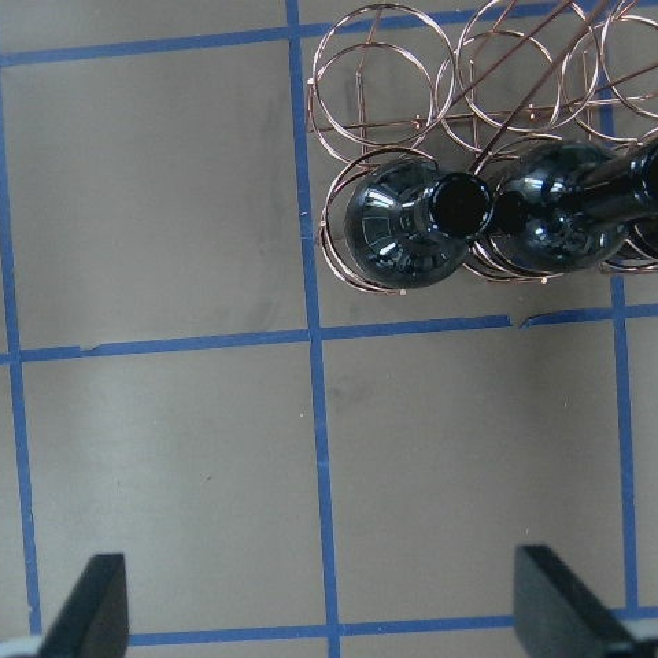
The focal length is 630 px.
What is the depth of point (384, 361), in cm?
50.4
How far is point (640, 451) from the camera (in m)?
0.497
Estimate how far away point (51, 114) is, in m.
0.509
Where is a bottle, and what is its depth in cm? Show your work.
Position in the image: (569, 199)
Edge pixels: (592, 144), (592, 263)
Span in the image = 263 − 144 = 119 px
Actual span ≈ 6.2 cm
Distance = focal length × actual span ÷ span in the image = 630 × 6.2 ÷ 119 = 32.8 cm
